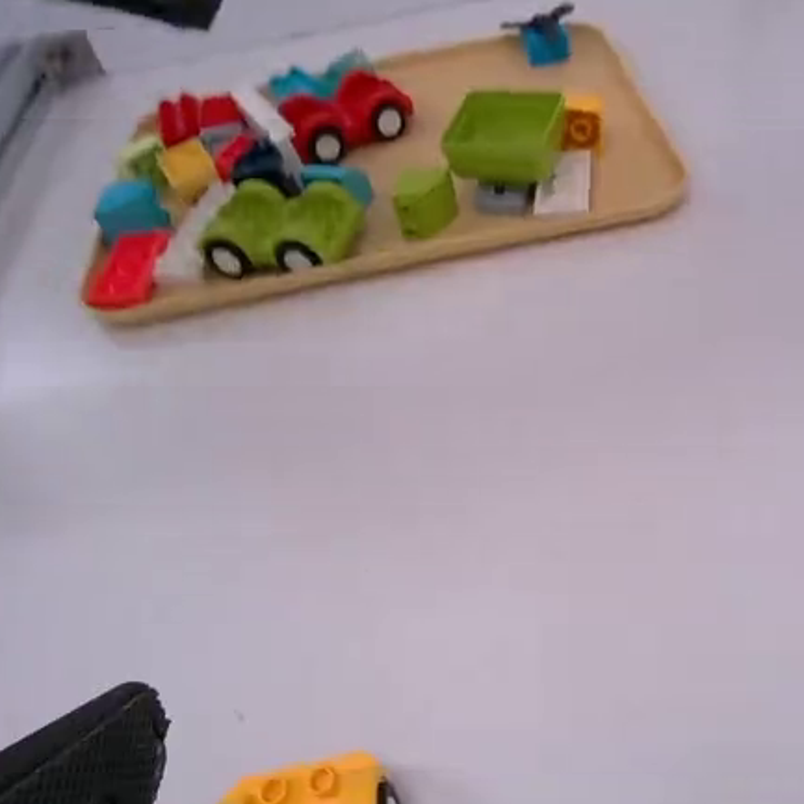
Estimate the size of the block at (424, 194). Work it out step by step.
True size ≈ 3.8 cm
Endpoints: (423, 170), (428, 237)
Size in pixels = √((428 − 423)² + (237 − 170)²) = 67 px
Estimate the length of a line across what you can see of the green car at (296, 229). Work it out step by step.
True size ≈ 9.2 cm
Endpoints: (205, 229), (361, 229)
Size in pixels = 361 − 205 = 156 px
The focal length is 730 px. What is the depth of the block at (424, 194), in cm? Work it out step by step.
Distance = focal length × true size / size in pixels = 730 × 3.8 / 67 = 41.4 cm
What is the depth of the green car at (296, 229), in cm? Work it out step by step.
Distance = focal length × true size / size in pixels = 730 × 9.2 / 156 = 43.1 cm
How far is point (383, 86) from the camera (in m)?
0.52
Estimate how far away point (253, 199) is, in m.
0.44
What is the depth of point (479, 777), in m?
0.25
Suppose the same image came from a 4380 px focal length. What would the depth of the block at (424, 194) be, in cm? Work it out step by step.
Distance = focal length × true size / size in pixels = 4380 × 3.8 / 67 = 248.4 cm
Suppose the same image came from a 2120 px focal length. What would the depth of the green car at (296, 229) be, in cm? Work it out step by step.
Distance = focal length × true size / size in pixels = 2120 × 9.2 / 156 = 125.0 cm
